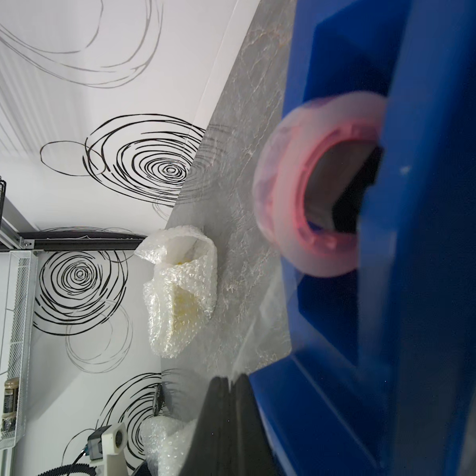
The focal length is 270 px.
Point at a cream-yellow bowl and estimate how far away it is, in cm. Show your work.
Location: (181, 304)
Endpoints: (172, 228), (190, 342)
Size in the image = √((190 − 172)² + (342 − 228)²) = 115 px
Actual size ≈ 14.5 cm
Distance = focal length × actual size / size in the image = 270 × 14.5 / 115 = 34.0 cm
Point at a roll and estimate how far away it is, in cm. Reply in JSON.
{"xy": [284, 198], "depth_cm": 6.9}
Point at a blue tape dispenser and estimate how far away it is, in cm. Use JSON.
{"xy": [473, 246], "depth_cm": 5.7}
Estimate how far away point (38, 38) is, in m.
0.307
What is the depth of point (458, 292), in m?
0.060
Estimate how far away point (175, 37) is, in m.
0.316
